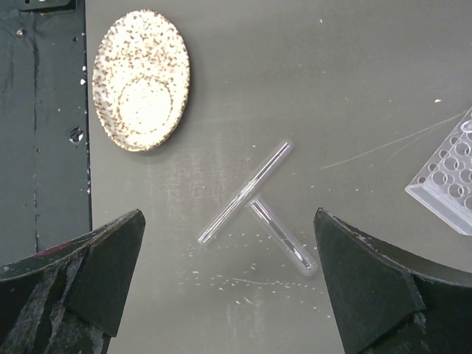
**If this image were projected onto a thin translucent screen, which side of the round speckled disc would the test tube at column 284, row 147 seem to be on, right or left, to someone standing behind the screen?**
left

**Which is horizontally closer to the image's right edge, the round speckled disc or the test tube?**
the test tube

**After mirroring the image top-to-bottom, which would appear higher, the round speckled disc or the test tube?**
the test tube

